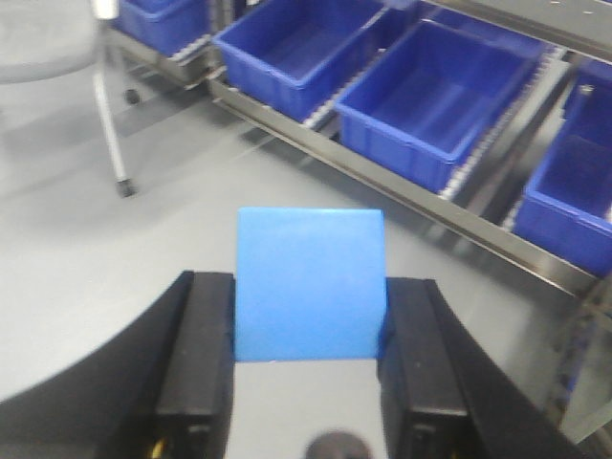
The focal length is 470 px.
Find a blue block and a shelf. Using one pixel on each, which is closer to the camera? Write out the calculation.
Blue block: pixel (308, 283), depth ~ 12.0 cm
Shelf: pixel (411, 200), depth ~ 125.9 cm
Comparison: 12.0 < 125.9
Answer: blue block
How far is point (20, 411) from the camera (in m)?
0.066
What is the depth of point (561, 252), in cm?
108.4
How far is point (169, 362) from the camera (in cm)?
9.2
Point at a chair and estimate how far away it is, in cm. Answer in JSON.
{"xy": [57, 49], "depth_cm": 116.4}
